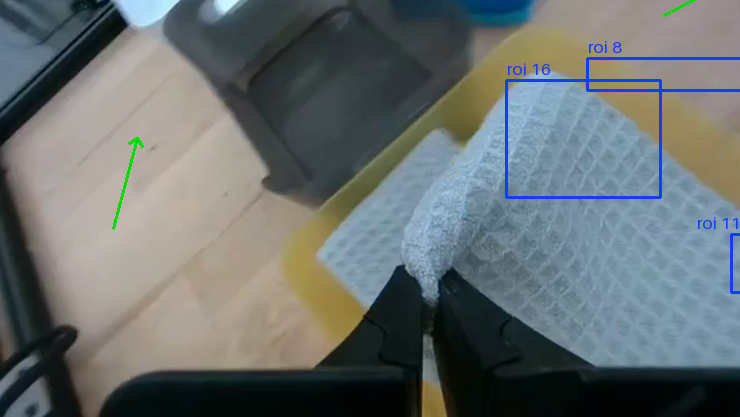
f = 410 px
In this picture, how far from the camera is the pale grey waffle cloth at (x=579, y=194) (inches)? About 5.2 inches.
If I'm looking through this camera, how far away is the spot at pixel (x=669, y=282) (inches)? About 5.5 inches.
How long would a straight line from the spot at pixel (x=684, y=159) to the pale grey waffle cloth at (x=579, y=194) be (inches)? About 4.1 inches.
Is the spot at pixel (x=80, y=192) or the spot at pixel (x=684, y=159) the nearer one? The spot at pixel (x=684, y=159).
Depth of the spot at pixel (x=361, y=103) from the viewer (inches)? About 12.5 inches.
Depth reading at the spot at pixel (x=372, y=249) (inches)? About 8.1 inches.
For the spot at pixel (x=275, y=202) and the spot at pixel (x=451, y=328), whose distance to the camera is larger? The spot at pixel (x=275, y=202).
